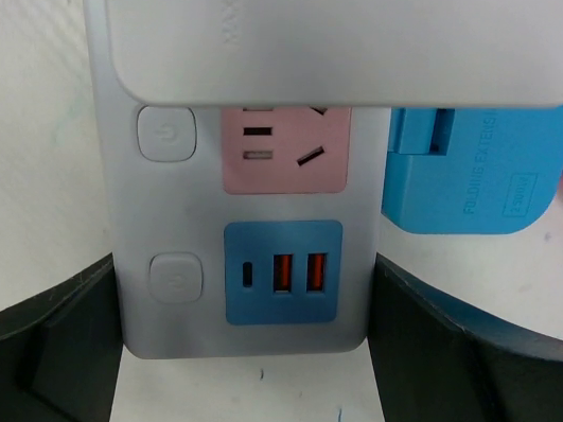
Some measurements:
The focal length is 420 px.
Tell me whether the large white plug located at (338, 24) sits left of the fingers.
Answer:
No.
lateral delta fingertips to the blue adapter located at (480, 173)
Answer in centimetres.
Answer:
7.1 centimetres right.
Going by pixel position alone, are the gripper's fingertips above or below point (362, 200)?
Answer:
Below.
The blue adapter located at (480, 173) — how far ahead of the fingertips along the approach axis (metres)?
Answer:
0.008 metres.
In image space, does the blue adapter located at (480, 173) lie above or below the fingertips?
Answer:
Above.
